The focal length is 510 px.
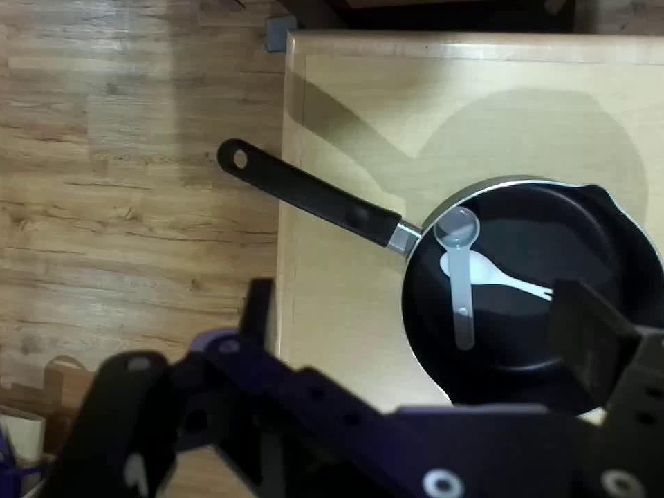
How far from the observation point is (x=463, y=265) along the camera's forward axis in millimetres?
492

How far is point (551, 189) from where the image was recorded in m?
0.47

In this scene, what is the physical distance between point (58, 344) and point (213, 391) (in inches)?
65.58

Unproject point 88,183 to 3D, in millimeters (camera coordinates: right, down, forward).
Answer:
(-686, -185, 1417)

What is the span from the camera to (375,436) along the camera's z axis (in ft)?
0.27

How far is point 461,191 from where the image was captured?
0.49 meters

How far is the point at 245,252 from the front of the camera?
4.487ft

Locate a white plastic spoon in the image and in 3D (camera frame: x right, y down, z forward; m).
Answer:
(494, 274), at (0.156, 0.024, 0.491)

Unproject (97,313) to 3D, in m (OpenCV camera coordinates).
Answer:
(-0.695, 0.192, 1.491)

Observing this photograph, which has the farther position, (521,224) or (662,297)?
(521,224)

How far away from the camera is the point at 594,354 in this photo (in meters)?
0.14

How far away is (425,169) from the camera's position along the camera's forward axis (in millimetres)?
494

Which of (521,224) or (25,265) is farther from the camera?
(25,265)

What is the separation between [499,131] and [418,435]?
1.443ft

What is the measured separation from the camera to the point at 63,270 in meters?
1.49

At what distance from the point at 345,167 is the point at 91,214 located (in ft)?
3.80

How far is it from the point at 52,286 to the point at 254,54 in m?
0.91

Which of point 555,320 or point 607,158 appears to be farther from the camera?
point 607,158

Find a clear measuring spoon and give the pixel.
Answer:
(461,298)
